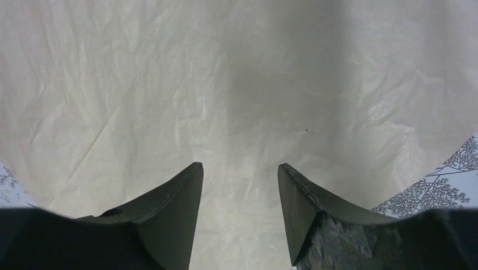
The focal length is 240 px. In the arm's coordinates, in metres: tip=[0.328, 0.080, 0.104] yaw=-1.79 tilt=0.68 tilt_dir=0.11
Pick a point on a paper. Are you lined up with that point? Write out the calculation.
Paper: at (246, 85)
Where the gripper would land, going straight down: (266, 133)
Error right in the picture ≈ -0.020 m
Error up in the picture ≈ 0.047 m
Picture right, in the arm's axes = (cos(yaw), sin(yaw)) = (cos(-1.79), sin(-1.79)) = (-0.217, -0.976)
Picture up, in the arm's axes = (-sin(yaw), cos(yaw)) = (0.976, -0.217)
Move = error right · picture right + error up · picture up = -0.020 · (-0.217, -0.976) + 0.047 · (0.976, -0.217) = (0.050, 0.009) m
Target = tip + move = (0.328, 0.080) + (0.050, 0.009) = (0.378, 0.089) m
Length of the move = √(0.050² + 0.009²) = 0.051 m
Lined up (within 0.02 m)? 0.051 ≥ 0.02, so no
